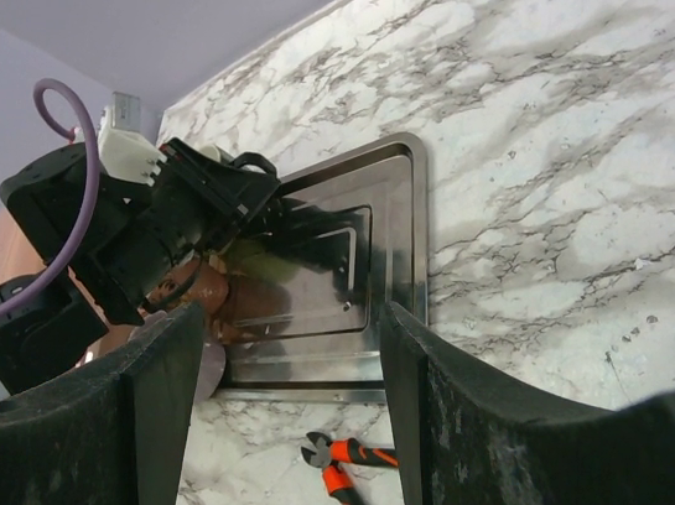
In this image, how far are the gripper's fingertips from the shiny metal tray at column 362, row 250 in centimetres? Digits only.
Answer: 33.8
